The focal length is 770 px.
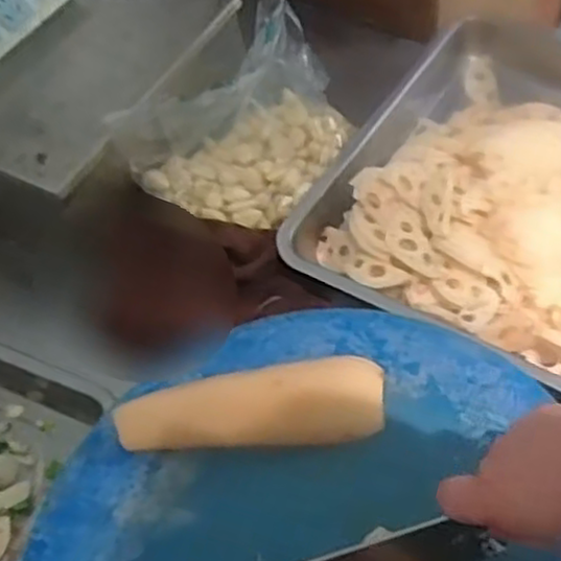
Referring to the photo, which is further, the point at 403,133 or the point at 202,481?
the point at 403,133

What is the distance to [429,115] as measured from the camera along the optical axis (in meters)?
0.874

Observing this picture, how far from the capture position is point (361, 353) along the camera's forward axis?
0.605 meters

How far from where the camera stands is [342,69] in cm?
94.8

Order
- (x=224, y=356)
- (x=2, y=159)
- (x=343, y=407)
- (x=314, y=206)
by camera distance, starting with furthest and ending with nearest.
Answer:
(x=314, y=206), (x=2, y=159), (x=224, y=356), (x=343, y=407)

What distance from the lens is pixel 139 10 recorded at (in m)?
0.754

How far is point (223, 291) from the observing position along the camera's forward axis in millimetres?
739

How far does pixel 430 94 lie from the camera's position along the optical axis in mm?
871

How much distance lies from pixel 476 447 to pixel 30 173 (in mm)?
431

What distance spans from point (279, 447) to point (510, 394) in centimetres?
18.0

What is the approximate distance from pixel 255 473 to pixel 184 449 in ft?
0.191

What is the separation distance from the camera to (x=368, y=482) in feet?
1.797

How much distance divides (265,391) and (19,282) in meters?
0.437

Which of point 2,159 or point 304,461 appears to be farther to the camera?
point 2,159

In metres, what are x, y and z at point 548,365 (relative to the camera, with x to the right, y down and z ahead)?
(0.232, 0.073, 0.636)

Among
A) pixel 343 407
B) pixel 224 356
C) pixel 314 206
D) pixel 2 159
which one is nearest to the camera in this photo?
pixel 343 407

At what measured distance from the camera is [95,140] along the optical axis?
695 millimetres

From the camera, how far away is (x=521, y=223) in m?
0.642

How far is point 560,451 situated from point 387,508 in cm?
17.0

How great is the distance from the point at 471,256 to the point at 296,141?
0.757 feet

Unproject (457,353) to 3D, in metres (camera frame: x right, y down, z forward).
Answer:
(0.139, 0.058, 0.589)

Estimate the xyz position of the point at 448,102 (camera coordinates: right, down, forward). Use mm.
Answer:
(192, -200, 871)

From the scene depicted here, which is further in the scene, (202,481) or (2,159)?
(2,159)
